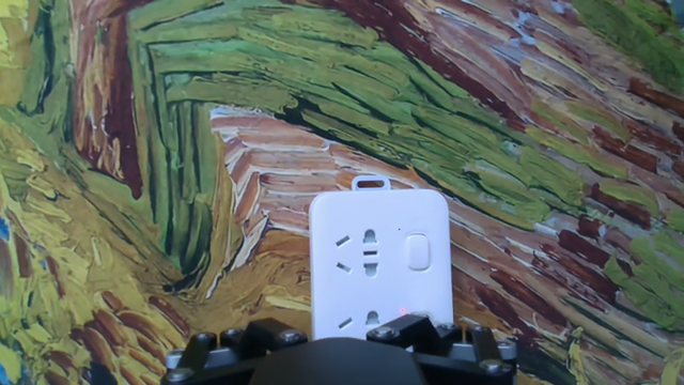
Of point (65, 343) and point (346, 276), point (65, 343) is lower.
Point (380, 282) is 2.9 cm above the table.
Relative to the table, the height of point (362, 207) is 2.7 cm.
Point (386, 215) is 2.7 cm above the table.
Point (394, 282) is 2.8 cm above the table.
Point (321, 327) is 3.0 cm above the table.
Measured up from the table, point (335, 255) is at 2.8 cm.
